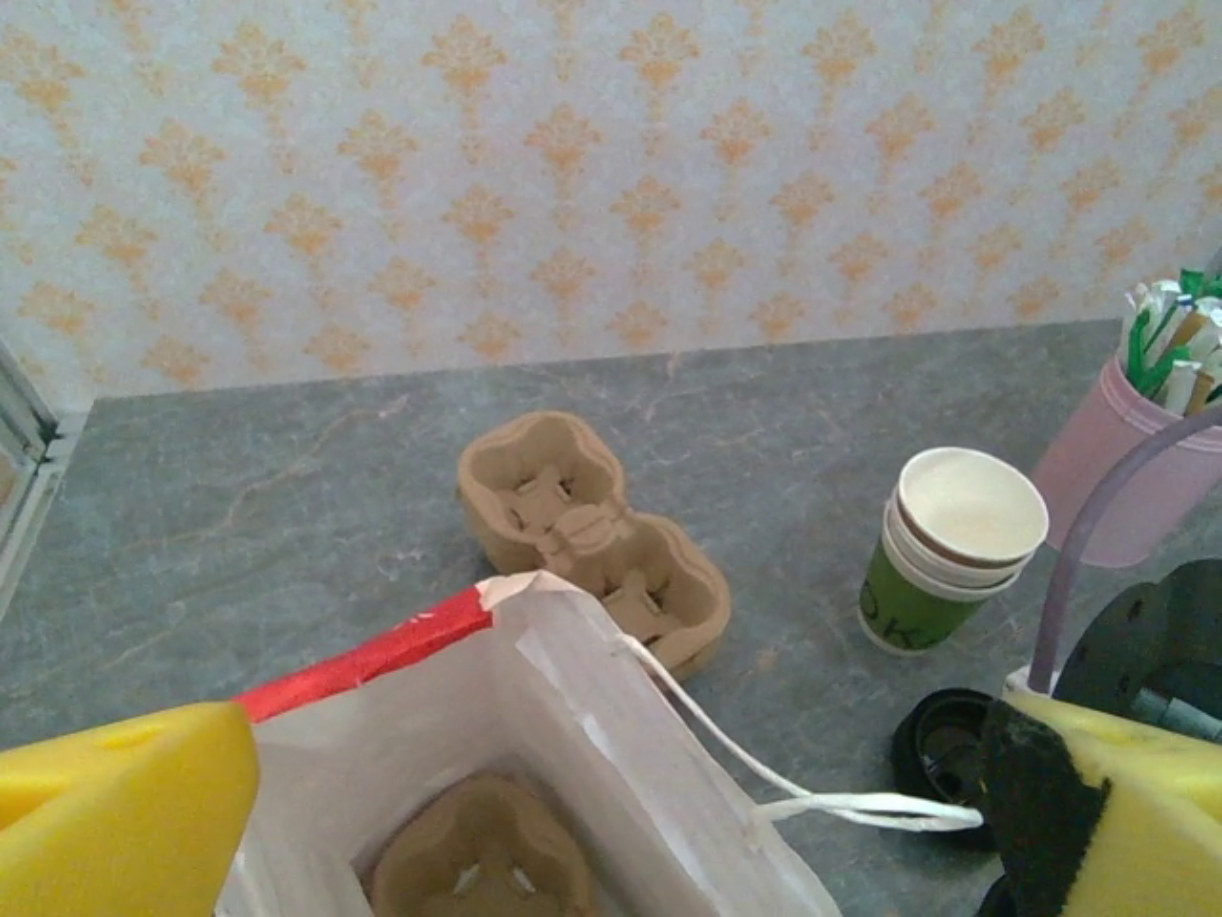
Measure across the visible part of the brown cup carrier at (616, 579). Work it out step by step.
Physical span: about 22.0 cm
Edges: (485, 434), (698, 669)
Span in the image = sqrt((698 - 485)^2 + (669 - 434)^2) = 317 px
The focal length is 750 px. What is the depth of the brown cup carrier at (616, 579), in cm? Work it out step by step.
Distance from the camera = focal length * physical span / span in the image = 750 * 22.0 / 317 = 52.1 cm
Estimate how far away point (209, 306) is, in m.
0.647
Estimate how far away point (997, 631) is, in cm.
55.8
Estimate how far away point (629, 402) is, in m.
0.712
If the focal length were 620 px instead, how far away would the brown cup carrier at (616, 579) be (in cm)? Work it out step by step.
Distance from the camera = focal length * physical span / span in the image = 620 * 22.0 / 317 = 43.0 cm
